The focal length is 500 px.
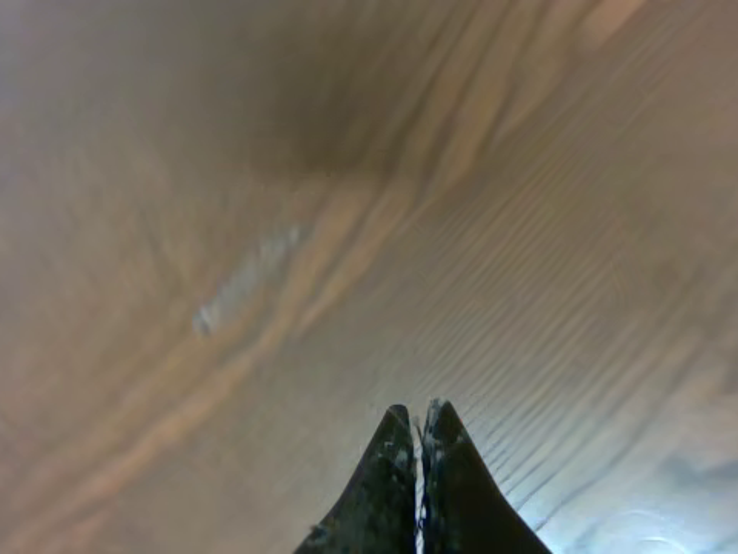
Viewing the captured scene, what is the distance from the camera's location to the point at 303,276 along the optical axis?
0.294 metres

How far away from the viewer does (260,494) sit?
0.288 m

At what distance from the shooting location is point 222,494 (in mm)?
292

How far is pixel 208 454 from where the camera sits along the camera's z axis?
296 mm

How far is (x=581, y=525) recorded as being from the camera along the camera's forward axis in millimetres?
253

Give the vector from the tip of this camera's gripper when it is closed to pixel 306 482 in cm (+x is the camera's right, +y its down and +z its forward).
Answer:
(-4.2, 8.1, 18.9)

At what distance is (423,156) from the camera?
0.286m

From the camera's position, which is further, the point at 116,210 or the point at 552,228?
the point at 116,210

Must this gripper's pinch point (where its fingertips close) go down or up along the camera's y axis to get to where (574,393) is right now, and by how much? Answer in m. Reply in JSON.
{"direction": "down", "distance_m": 0.028}

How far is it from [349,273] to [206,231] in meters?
0.092

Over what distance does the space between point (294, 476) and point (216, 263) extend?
131 millimetres

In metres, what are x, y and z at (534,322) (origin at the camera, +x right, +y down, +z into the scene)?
(0.091, 0.025, 0.267)

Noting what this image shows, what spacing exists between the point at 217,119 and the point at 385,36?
11.3 cm

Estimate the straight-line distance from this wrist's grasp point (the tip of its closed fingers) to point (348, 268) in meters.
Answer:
0.199

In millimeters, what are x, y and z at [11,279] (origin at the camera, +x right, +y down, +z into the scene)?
(-224, 1, 330)

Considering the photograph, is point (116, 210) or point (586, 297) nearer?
point (586, 297)

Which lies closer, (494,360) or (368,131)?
(494,360)

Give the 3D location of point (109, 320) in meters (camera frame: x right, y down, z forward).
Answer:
(-0.156, 0.027, 0.315)

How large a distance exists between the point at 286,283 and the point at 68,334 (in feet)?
0.465

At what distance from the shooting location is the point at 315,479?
0.927 ft

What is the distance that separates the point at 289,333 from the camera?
292 mm

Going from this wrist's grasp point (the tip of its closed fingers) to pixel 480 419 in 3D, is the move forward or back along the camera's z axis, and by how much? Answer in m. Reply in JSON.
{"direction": "forward", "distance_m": 0.173}

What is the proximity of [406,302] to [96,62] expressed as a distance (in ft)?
0.830

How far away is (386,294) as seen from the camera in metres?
0.283

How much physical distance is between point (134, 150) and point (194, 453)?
18.8 cm
